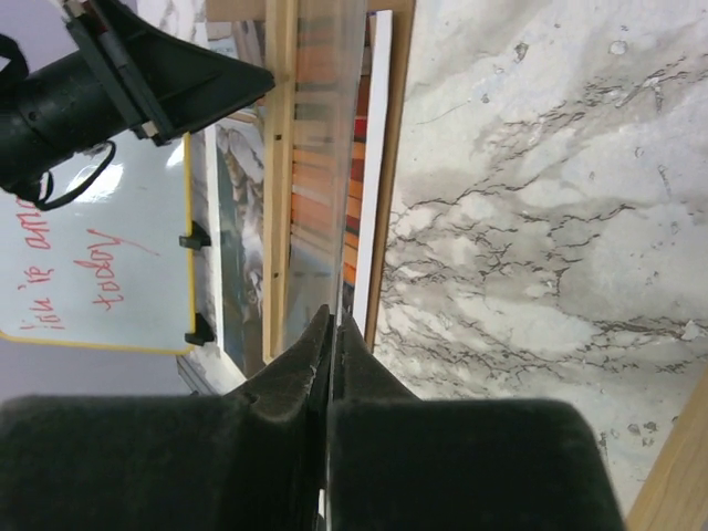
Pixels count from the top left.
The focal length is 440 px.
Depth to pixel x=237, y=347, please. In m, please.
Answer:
0.553 m
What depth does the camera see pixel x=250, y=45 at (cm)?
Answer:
37.5 cm
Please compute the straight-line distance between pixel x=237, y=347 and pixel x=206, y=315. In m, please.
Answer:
0.108 m
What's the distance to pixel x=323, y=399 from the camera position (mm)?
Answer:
80 mm
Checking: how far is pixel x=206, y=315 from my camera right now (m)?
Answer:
0.631 m
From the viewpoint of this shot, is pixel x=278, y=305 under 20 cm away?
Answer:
no
